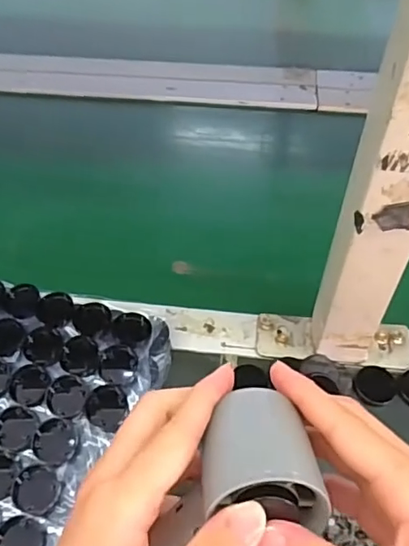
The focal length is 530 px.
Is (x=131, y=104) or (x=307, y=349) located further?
(x=131, y=104)

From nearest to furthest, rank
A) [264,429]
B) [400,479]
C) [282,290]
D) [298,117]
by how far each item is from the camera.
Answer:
[400,479] → [264,429] → [282,290] → [298,117]

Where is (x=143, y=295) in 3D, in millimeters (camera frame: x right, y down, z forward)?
(-56, 20, 480)

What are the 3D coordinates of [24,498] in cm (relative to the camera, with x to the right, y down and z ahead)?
(-11.7, 14.7, 34.9)

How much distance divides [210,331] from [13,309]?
16.2 cm

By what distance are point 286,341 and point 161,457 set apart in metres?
0.20

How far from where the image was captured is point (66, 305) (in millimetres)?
420

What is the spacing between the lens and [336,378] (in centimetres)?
40.7

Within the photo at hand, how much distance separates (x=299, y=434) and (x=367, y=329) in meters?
0.14

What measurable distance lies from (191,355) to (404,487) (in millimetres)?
213

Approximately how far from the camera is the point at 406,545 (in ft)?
0.77

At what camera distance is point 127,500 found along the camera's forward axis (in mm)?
235

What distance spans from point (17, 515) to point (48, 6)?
0.94 metres

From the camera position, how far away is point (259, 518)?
0.24 metres

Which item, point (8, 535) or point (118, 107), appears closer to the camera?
point (8, 535)

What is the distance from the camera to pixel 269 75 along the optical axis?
0.67 meters

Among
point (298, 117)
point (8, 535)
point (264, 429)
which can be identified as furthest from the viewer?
point (298, 117)

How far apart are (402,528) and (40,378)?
26.1cm

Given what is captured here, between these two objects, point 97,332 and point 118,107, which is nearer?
point 97,332

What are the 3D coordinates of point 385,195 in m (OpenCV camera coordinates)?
(0.098, -0.042, 0.288)

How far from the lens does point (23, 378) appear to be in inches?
15.54

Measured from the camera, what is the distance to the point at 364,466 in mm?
250

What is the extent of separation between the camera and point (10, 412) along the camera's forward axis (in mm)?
382
